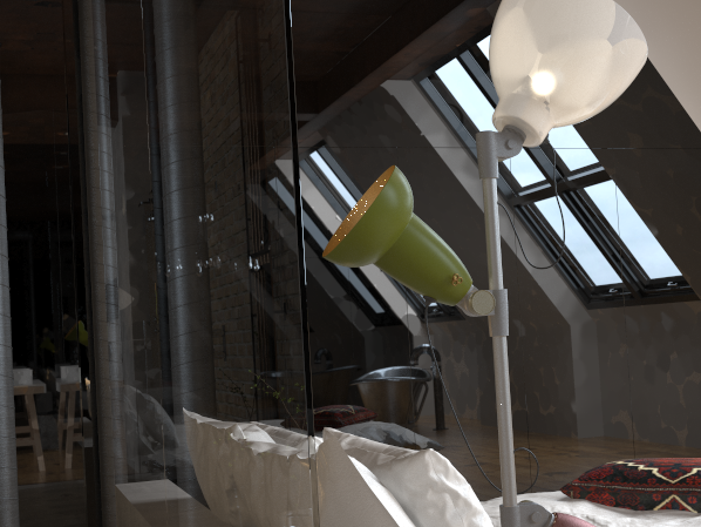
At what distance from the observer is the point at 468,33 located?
571 centimetres

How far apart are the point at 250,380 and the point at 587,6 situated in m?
0.81

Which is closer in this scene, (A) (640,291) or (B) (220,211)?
(B) (220,211)

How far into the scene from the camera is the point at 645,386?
5.87 m

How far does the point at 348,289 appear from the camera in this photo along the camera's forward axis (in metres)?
5.37

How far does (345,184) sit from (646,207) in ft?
5.99

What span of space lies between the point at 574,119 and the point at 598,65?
10 centimetres

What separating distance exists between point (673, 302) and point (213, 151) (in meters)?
4.57

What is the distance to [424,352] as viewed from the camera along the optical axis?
5470mm

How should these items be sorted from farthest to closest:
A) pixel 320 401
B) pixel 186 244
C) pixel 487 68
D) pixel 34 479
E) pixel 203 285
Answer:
pixel 487 68 → pixel 320 401 → pixel 34 479 → pixel 186 244 → pixel 203 285

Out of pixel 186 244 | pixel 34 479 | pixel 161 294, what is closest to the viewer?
pixel 186 244

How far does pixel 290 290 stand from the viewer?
148 centimetres

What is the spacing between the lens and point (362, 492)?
6.52 feet

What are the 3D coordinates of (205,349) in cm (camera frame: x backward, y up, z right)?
(-211, -17, -29)

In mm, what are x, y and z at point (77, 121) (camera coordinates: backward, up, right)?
(-5012, 677, -1303)

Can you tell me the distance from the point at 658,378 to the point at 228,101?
463cm

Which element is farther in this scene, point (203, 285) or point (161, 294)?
point (161, 294)

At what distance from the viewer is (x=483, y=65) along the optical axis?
5723 millimetres

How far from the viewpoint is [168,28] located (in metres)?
2.41

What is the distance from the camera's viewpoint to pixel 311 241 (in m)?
5.32

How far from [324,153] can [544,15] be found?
12.4 ft

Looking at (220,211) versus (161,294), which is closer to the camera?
(220,211)

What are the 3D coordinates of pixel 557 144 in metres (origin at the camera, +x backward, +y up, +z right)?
(-5.83, 0.66, 1.16)
